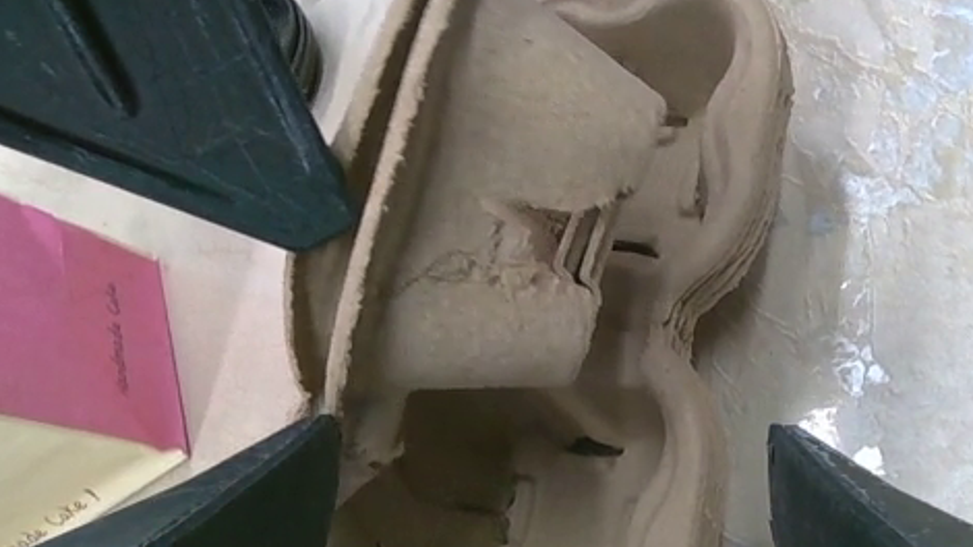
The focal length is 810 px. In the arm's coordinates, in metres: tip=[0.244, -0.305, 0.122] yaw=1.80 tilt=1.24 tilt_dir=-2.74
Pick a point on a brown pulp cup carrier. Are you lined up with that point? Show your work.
Brown pulp cup carrier: at (557, 154)
Where the gripper would land if it went straight down: (657, 486)
Error right in the picture ≈ 0.014 m (measured in the arm's xy plane; from this camera angle, the point appears left of the landing spot)
Error up in the picture ≈ 0.045 m
Picture right, in the arm's axes = (cos(yaw), sin(yaw)) = (cos(1.80), sin(1.80)) = (-0.227, 0.974)
Picture up, in the arm's axes = (-sin(yaw), cos(yaw)) = (-0.974, -0.227)
Move = error right × picture right + error up × picture up = 0.014 × (-0.227, 0.974) + 0.045 × (-0.974, -0.227) = (-0.047, 0.003) m
Goal = tip + move = (0.244, -0.305) + (-0.047, 0.003) = (0.197, -0.302) m
Length of the move = √((-0.047)² + 0.003²) = 0.047 m
Lined up (within 0.02 m)? 0.047 ≥ 0.02, so no
